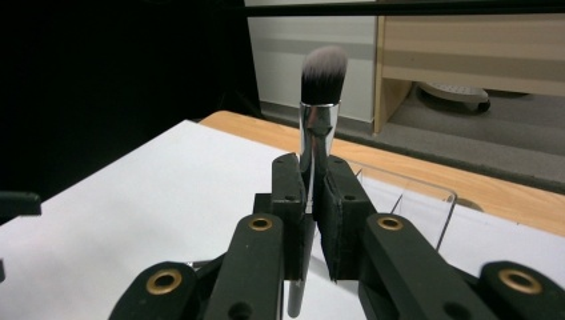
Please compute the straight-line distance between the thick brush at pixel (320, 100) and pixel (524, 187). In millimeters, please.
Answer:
~441 millimeters
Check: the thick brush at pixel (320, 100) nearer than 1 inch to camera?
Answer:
no
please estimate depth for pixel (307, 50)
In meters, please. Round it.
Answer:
About 1.53 meters from the camera.
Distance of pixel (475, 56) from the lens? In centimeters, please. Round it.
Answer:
115 centimeters from the camera.
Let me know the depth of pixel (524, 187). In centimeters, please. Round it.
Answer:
Roughly 38 centimeters.
